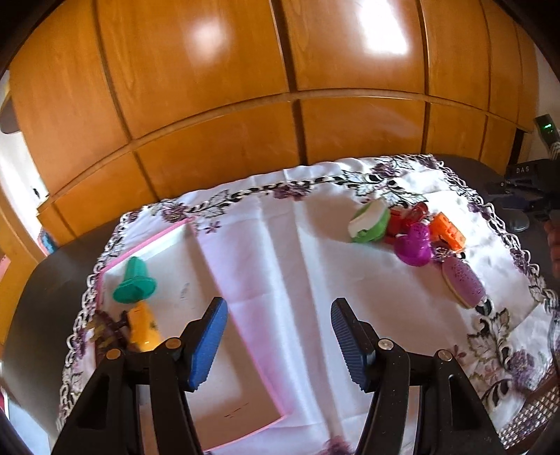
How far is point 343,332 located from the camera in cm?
8.8

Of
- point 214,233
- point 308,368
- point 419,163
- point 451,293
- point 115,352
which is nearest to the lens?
point 115,352

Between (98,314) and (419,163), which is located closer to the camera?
(98,314)

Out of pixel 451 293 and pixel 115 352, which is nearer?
pixel 115 352

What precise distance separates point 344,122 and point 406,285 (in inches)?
15.68

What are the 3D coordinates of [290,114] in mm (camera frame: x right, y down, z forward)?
(27, -285, 409)

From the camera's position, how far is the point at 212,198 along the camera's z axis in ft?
1.329

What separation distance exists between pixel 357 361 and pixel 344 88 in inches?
20.21

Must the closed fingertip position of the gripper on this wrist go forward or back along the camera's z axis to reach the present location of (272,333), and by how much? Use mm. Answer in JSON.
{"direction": "forward", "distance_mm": 72}

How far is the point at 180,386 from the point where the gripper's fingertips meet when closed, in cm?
8.6

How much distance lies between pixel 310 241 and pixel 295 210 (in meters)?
0.072

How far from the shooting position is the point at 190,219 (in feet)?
1.016

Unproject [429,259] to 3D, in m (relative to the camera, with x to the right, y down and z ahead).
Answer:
(0.202, 0.020, 0.236)

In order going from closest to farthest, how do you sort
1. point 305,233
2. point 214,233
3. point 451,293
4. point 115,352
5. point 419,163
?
point 115,352, point 451,293, point 305,233, point 214,233, point 419,163

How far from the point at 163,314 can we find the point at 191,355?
0.670 ft

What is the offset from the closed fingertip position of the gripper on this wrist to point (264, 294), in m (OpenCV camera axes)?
(-0.015, 0.022, 0.107)

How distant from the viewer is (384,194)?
34.2 cm

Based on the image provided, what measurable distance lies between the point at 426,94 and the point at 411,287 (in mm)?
550

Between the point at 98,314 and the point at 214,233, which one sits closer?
the point at 98,314

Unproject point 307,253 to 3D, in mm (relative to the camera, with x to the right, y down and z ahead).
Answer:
(37, 12, 272)

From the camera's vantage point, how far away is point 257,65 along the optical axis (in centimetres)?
32.0

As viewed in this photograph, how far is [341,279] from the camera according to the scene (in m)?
0.240

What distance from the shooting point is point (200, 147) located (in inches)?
16.73

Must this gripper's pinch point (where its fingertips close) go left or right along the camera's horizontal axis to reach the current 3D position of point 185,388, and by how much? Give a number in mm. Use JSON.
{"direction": "left", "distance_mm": 30}

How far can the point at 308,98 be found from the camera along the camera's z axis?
38.8 cm

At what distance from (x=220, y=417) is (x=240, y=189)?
37.5cm

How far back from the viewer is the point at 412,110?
0.412 m
